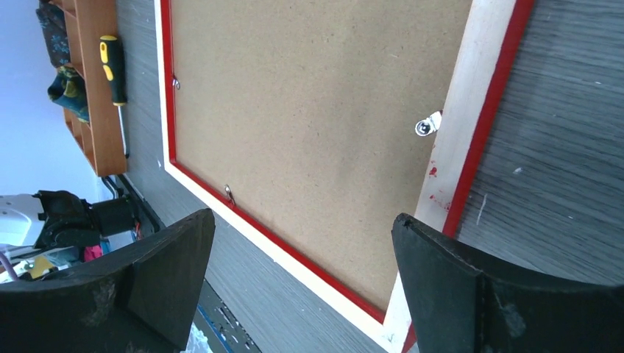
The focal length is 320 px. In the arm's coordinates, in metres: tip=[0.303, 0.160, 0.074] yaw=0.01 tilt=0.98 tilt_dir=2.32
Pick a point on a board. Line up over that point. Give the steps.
Board: at (309, 96)
Spot straight below the gripper: (368, 197)
Offset right in the image ≈ -0.046 m
Offset up in the image ≈ 0.058 m
Image right, in the arm's axes = (cos(yaw), sin(yaw)) = (cos(0.01), sin(0.01)) = (1.000, 0.010)
Image up, in the arm's axes = (-sin(yaw), cos(yaw)) = (-0.010, 1.000)
Move = offset right × image right + offset up × image up = -0.046 × (1.000, 0.010) + 0.058 × (-0.010, 1.000) = (-0.047, 0.058) m
New position = tip + move = (0.303, 0.160) + (-0.047, 0.058) = (0.256, 0.218) m
Length of the move = √((-0.047)² + 0.058²) = 0.075 m
Already lined up (within 0.02 m)? 0.075 ≥ 0.02, so no
